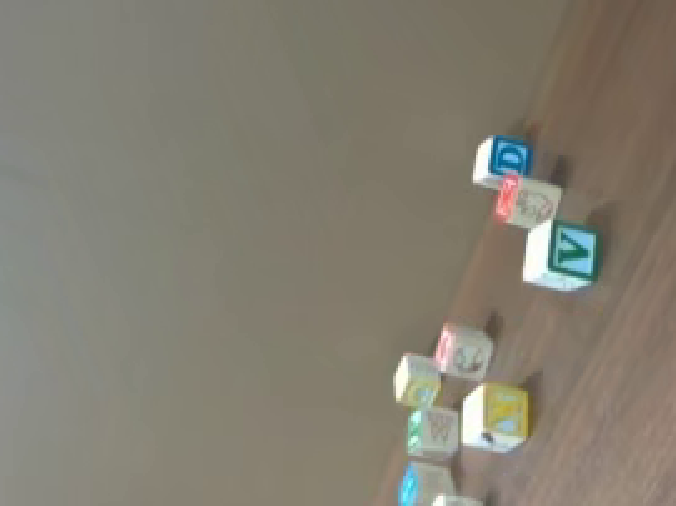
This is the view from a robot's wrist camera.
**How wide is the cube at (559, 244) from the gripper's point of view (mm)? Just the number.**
37

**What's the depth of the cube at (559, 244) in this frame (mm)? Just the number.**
436

